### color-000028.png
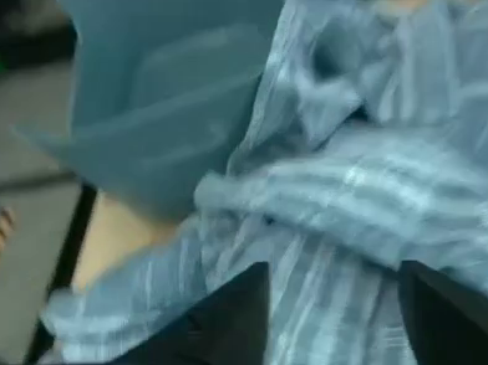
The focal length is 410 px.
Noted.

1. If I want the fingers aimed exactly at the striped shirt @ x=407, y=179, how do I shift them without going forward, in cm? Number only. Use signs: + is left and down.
[-3.4, -0.9]
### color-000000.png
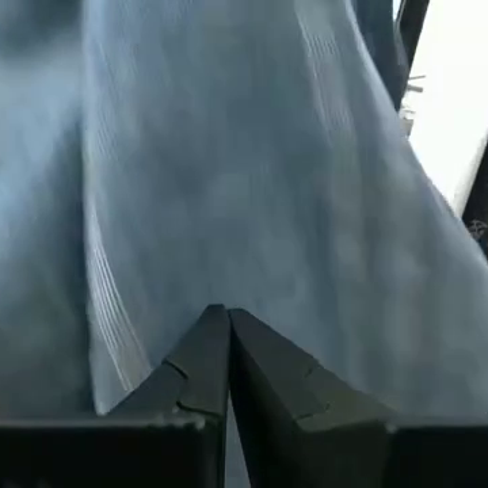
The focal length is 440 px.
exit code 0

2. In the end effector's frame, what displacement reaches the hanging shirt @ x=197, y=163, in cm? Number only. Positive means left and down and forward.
[0.8, -3.8, 1.4]
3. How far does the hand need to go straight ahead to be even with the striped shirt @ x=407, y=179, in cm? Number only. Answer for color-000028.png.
7.7
